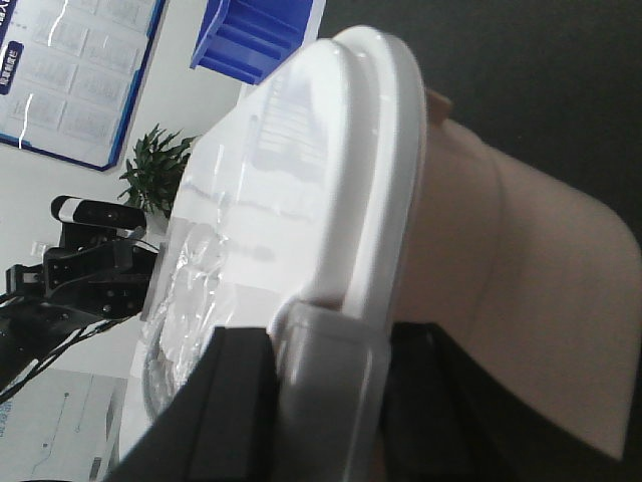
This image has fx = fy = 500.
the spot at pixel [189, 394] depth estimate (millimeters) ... 82
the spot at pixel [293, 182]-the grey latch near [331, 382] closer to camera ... grey latch near [331, 382]
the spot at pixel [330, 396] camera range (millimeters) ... 88
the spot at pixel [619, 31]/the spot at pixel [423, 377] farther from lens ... spot at pixel [619, 31]
